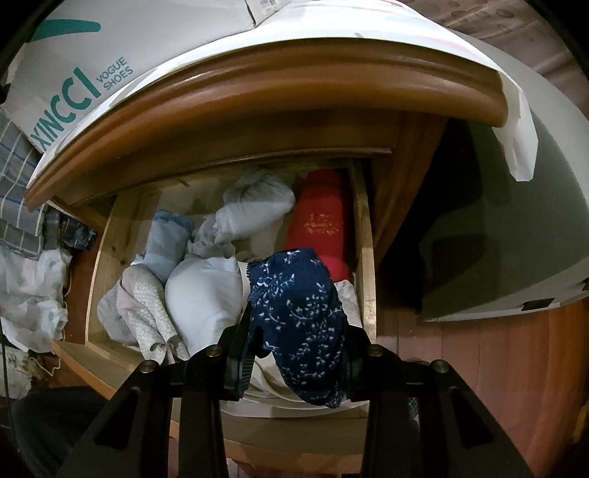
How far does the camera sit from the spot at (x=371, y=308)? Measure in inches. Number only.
6.7
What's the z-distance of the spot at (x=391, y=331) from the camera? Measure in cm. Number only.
44.3
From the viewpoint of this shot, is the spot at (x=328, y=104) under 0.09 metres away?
Yep
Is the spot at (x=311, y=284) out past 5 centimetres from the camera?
Yep
